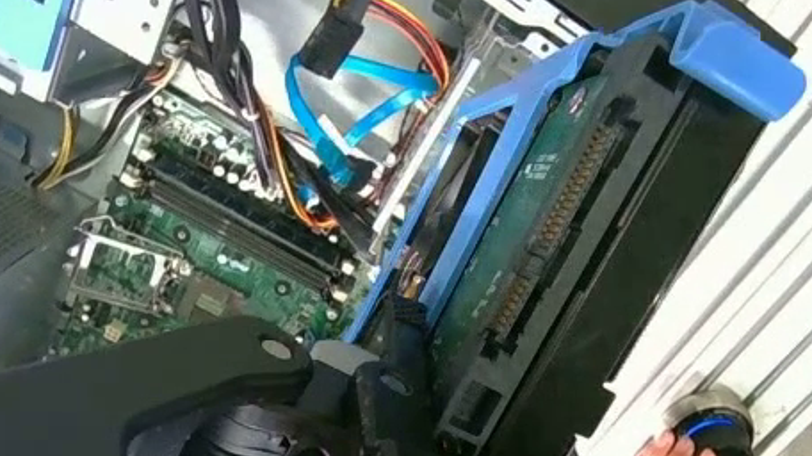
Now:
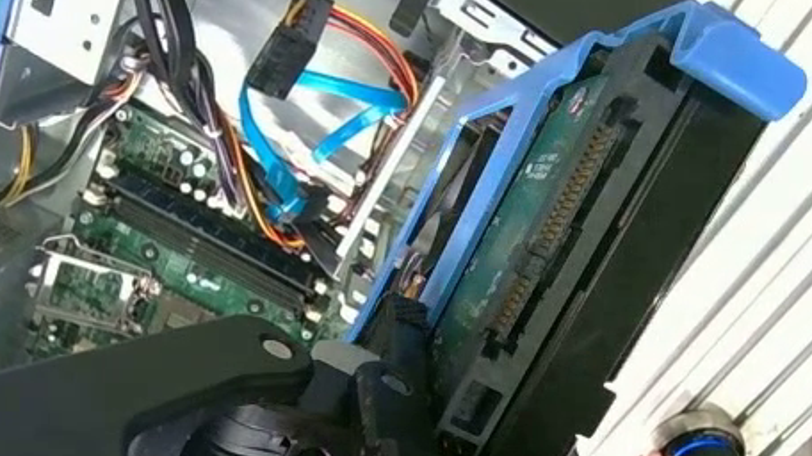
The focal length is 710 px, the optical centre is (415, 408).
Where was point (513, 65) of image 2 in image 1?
[546, 47]
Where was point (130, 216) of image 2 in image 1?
[164, 198]
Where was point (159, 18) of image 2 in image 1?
[206, 5]
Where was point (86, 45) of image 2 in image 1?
[144, 27]
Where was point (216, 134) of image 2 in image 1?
[253, 117]
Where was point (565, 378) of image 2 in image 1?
moved
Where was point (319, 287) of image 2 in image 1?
[346, 268]
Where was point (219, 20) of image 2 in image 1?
[253, 9]
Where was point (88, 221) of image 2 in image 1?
[122, 204]
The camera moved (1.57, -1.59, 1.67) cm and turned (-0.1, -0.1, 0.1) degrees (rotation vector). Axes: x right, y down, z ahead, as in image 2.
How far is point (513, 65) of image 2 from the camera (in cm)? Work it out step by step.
Same point in image 1: (546, 47)
Lens distortion: small
Without the rotation = (546, 47) rotated by (0.1, 0.1, -0.1) degrees = (547, 45)
Shift in x = 547 - 513 = 34 px
Pixels from centre = 547 - 415 = 132 px
Depth = (focal length × move right - pixels from centre × move ahead) / shift = (710 × 1.57 - 132 × 1.67) / 34 = (1114.7 - 220.44) / 34 = 894.26 / 34 = 26.3 cm
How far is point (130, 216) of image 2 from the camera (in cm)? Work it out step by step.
Same point in image 1: (164, 198)
Lens distortion: small
Without the rotation = (164, 198) rotated by (0.1, 0.1, -0.1) degrees = (165, 197)
Shift in x = 165 - 130 = 35 px
Pixels from centre = 165 - 415 = -250 px
Depth = (focal length × move right - pixels from centre × move ahead) / shift = (710 × 1.57 - (-250) × 1.67) / 35 = (1114.7 - (-417.5)) / 35 = 1532.2 / 35 = 43.8 cm
